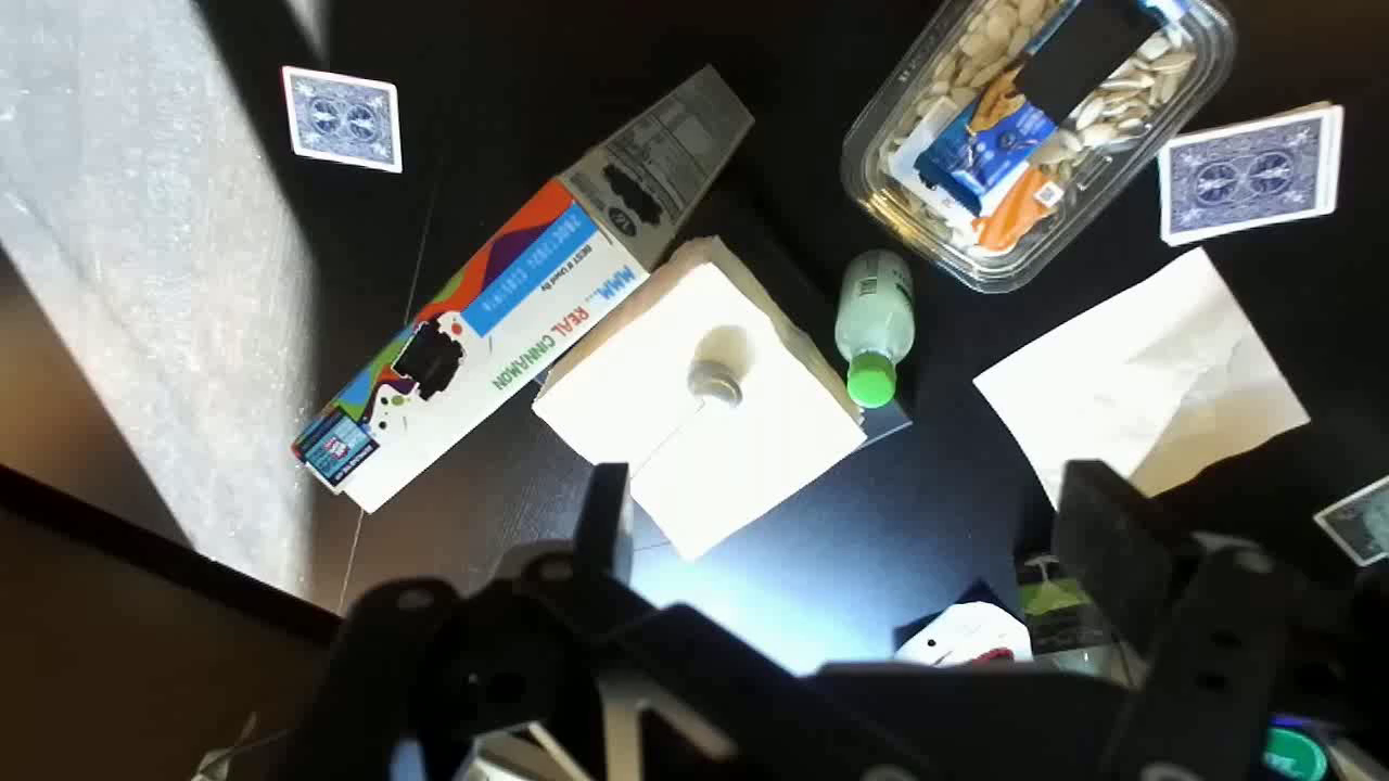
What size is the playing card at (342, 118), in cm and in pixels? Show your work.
Physical size ≈ 8.9 cm
Edge pixels: (287, 109), (399, 128)
Size in pixels = √((399 - 287)² + (128 - 109)²) = 114 px
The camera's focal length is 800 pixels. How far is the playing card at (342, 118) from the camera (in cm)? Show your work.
Depth = focal length · physical size / size in pixels = 800 · 8.9 / 114 = 62.5 cm
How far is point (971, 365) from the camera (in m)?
0.579
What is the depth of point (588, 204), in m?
0.282
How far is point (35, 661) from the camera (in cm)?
123.7
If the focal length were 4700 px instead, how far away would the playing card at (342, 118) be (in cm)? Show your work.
Depth = focal length · physical size / size in pixels = 4700 · 8.9 / 114 = 366.9 cm
